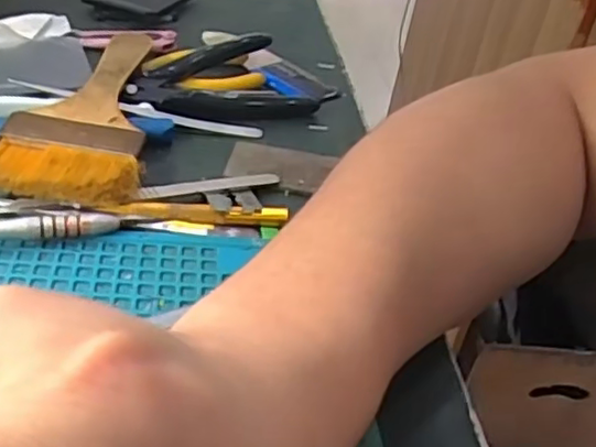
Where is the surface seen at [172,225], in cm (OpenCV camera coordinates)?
(-5.3, 0.1, 28.1)

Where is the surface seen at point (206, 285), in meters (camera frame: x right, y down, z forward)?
(-0.036, 0.023, 0.258)

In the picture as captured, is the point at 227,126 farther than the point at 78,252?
Yes

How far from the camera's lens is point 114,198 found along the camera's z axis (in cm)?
27.2

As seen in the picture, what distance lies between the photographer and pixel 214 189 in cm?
30.1

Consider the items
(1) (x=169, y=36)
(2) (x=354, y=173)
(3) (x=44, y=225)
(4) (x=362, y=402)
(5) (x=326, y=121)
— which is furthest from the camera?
(1) (x=169, y=36)

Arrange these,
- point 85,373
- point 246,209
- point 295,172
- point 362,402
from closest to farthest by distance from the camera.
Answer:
point 85,373
point 362,402
point 246,209
point 295,172

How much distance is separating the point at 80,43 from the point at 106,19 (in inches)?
2.10

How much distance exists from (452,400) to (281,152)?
15.4 centimetres

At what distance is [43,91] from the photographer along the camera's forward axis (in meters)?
0.34

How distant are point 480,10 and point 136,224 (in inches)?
28.70

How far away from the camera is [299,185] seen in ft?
1.06

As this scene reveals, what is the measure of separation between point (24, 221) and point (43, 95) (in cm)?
10.9

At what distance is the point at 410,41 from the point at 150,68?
91.6 cm

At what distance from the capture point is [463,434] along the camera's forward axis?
0.23 meters

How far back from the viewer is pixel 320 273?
0.608 feet

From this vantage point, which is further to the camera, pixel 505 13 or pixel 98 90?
pixel 505 13

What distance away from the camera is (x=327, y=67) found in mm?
441

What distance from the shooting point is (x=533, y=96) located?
11.42 inches

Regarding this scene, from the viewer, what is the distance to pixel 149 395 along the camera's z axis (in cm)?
8.5

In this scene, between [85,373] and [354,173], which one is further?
[354,173]

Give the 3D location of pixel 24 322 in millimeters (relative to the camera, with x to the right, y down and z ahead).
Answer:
(-38, 14, 92)
